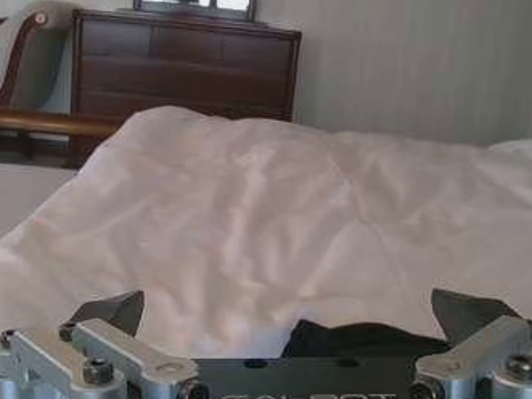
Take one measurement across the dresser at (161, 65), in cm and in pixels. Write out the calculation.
Actual span ≈ 112.0 cm
Opposite edges: (74, 63), (296, 69)
Apparent span = √((296 - 74)² + (69 - 63)²) = 222 px
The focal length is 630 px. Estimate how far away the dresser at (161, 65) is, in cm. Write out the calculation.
Depth = focal length · actual span / apparent span = 630 · 112.0 / 222 = 317.8 cm
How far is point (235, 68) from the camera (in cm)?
321.2
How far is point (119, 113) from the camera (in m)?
3.253
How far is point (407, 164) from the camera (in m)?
1.369
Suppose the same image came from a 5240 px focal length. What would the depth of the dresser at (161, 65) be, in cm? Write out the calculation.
Depth = focal length · actual span / apparent span = 5240 · 112.0 / 222 = 2643.6 cm
